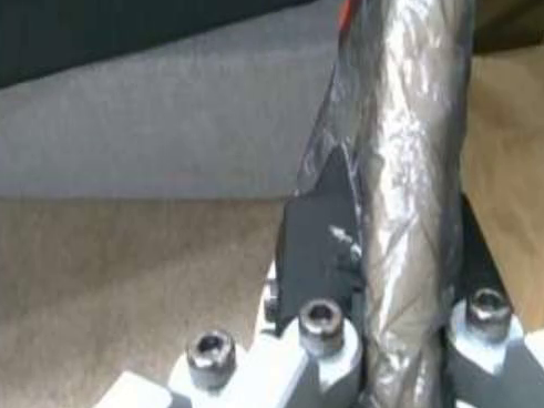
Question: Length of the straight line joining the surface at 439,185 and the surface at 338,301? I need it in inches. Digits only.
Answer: 1.0

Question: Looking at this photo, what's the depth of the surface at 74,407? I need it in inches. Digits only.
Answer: 17.0

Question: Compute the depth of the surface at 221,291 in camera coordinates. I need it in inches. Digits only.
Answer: 18.1

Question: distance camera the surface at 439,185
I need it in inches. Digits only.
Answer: 4.1

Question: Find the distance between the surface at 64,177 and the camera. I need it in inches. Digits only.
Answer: 18.6

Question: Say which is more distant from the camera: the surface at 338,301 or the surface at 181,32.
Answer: surface at 181,32

